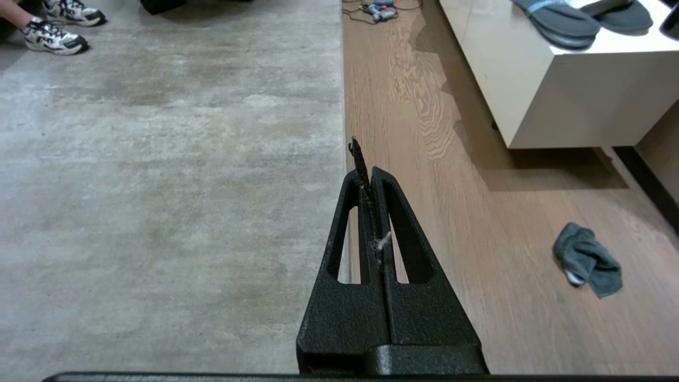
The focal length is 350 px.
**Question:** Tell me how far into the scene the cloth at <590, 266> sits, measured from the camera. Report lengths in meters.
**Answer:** 0.854 m

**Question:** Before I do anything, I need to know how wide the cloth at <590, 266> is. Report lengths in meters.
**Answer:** 0.118 m

